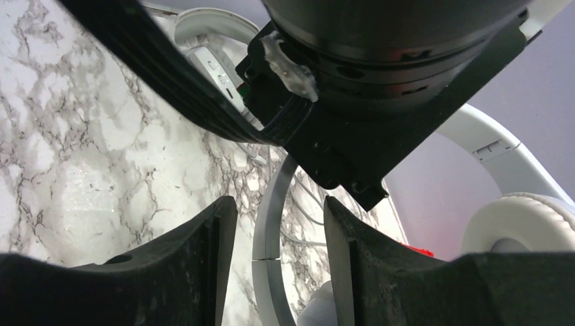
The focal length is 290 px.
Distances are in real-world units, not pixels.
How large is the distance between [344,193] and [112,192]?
1.322 ft

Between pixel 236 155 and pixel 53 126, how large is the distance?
0.747 feet

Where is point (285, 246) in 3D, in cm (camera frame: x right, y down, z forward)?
(-0.6, 12.7, 45.7)

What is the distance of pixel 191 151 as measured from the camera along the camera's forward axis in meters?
0.415

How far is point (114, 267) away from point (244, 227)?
1.213 ft

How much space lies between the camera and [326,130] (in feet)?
0.361

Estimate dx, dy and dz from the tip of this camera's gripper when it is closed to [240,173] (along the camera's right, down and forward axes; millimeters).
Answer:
(-70, -6, 303)

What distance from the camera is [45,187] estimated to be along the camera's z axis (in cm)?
30.0

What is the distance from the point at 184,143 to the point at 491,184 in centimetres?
54.4

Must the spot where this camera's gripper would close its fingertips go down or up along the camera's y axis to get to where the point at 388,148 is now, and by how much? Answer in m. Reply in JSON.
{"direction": "up", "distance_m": 0.025}

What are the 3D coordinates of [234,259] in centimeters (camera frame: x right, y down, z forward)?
(-7.4, 12.9, 40.0)

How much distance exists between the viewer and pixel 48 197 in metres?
0.298

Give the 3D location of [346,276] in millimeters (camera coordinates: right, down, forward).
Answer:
(17, 33, 87)

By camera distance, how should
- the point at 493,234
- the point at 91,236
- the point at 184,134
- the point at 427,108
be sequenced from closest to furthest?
the point at 427,108
the point at 493,234
the point at 91,236
the point at 184,134

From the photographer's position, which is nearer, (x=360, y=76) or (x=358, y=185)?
(x=360, y=76)

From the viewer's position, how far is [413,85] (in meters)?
0.066

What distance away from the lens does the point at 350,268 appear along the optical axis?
0.269 ft

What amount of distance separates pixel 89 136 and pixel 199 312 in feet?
1.099

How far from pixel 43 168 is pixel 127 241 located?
0.114 metres

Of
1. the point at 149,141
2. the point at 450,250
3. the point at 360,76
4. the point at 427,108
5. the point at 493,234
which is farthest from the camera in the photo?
the point at 450,250

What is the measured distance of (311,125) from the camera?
11.1 centimetres

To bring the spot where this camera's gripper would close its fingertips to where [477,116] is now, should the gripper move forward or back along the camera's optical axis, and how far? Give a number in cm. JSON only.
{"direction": "forward", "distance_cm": 4.4}

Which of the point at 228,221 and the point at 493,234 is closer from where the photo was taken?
the point at 228,221

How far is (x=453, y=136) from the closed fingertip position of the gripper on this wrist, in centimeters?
14.2

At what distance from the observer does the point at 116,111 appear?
1.212 ft

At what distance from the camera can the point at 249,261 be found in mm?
412

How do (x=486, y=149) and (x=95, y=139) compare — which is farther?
(x=95, y=139)
